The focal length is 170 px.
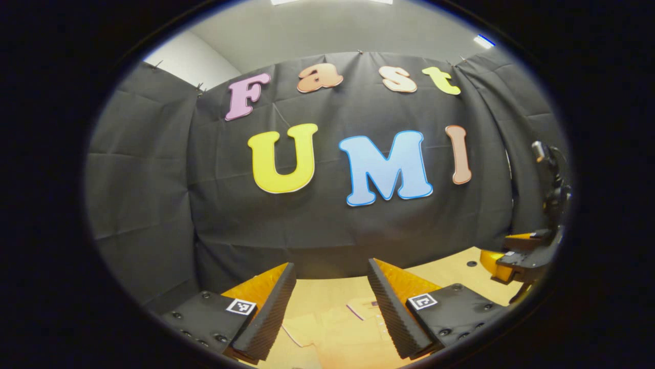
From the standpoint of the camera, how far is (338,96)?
0.866m

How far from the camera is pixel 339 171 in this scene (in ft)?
2.505

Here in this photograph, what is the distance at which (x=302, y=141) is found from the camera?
2.715ft

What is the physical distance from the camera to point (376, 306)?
0.421m

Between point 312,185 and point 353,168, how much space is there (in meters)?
0.213

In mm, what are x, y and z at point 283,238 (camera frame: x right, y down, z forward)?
(-209, 277, 738)

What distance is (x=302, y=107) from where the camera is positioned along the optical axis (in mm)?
896

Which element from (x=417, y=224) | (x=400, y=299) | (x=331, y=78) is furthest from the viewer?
(x=331, y=78)

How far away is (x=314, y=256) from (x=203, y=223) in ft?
2.446

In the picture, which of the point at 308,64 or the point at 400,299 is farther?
the point at 308,64

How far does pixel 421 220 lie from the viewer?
0.660m

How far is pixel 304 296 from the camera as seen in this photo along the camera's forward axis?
0.548 meters

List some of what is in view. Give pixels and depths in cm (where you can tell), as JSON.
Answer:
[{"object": "wooden table", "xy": [445, 274], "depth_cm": 48.3}, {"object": "pale yellowish shirt", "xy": [332, 328]}]

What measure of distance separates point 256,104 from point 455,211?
4.850ft

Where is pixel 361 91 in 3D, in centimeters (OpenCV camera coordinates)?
(21.3, -68.2, 84.8)

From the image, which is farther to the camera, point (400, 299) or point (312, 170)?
point (312, 170)

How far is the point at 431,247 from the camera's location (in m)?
0.648

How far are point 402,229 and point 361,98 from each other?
85.2cm
